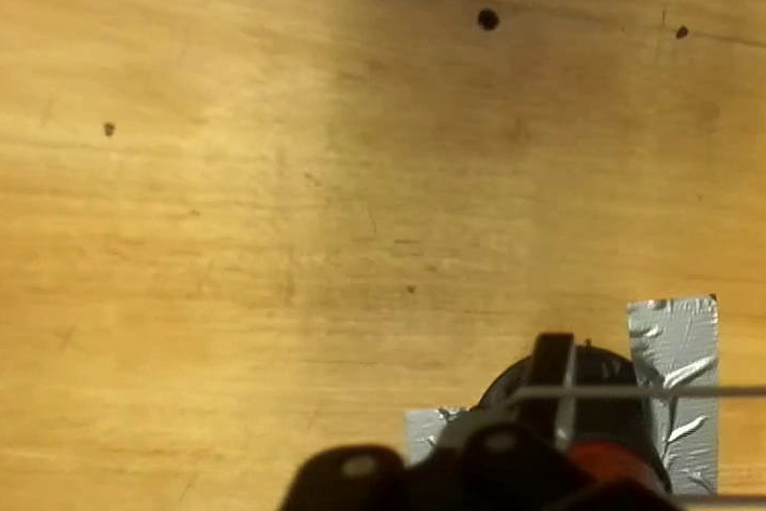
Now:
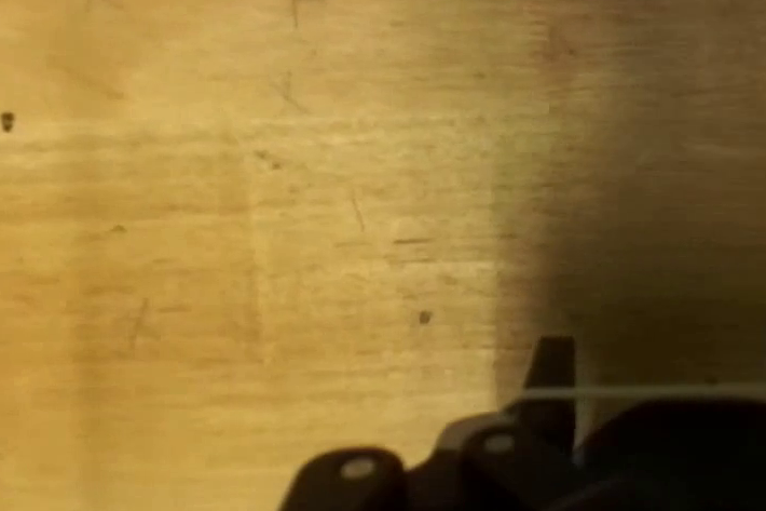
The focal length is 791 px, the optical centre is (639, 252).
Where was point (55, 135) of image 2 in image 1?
[147, 143]
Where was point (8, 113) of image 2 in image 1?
[109, 124]
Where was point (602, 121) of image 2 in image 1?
[542, 181]
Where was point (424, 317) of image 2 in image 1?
[411, 289]
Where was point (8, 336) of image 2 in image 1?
[102, 278]
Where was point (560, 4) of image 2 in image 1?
[525, 104]
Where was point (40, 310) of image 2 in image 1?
[129, 262]
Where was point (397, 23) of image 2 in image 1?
[413, 100]
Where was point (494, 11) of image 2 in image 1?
[481, 102]
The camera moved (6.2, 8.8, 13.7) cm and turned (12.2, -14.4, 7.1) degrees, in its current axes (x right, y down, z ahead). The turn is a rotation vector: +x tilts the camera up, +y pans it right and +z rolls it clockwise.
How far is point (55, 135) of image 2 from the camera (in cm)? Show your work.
Match in image 1: (147, 143)
Lens distortion: small
Corrected for the turn = (147, 143) rotated by (-12.2, 14.4, -7.1) degrees = (391, 359)
Parallax in x = 391 − 55 = 336 px
Pixels from centre = 391 − 639 = -248 px
Depth = (focal length × move right − pixels from centre × move ahead) ÷ parallax = (791 × 6.2 − (-248) × 13.7) ÷ 336 = (4904.2 − (-3397.6)) ÷ 336 = 8301.8 ÷ 336 = 24.7 cm
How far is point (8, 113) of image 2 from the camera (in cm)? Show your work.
Match in image 1: (109, 124)
Lens distortion: small
Corrected for the turn = (109, 124) rotated by (-12.2, 14.4, -7.1) degrees = (361, 346)
Parallax in x = 361 − 8 = 353 px
Pixels from centre = 361 − 639 = -278 px
Depth = (focal length × move right − pixels from centre × move ahead) ÷ parallax = (791 × 6.2 − (-278) × 13.7) ÷ 353 = (4904.2 − (-3808.6)) ÷ 353 = 8712.8 ÷ 353 = 24.7 cm
